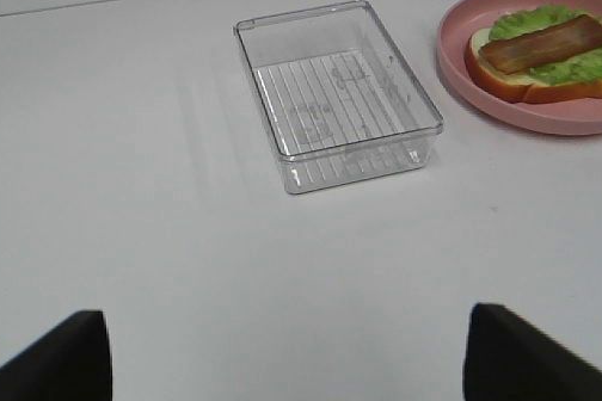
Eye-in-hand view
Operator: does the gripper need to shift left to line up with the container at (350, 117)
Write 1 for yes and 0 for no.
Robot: 0
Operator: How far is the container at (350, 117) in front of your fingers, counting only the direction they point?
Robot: Something like 425 millimetres.
